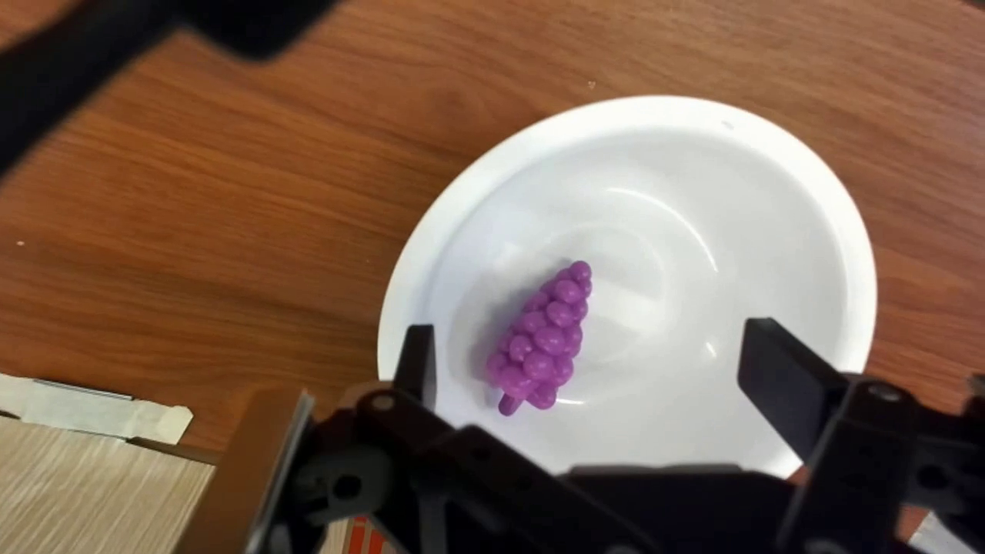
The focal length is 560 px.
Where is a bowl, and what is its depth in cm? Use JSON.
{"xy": [658, 187], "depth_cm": 27.8}
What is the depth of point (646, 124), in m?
0.209
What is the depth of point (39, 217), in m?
0.270
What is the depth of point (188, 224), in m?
0.277
